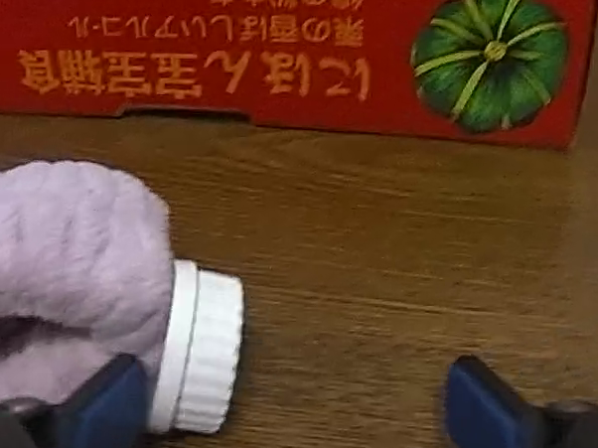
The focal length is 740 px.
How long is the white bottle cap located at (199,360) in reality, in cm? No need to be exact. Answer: 4 centimetres
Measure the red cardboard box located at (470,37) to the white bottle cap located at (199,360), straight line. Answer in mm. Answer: 162 millimetres
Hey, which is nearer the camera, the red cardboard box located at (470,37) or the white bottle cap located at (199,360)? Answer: The white bottle cap
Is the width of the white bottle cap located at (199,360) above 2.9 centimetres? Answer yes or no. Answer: No
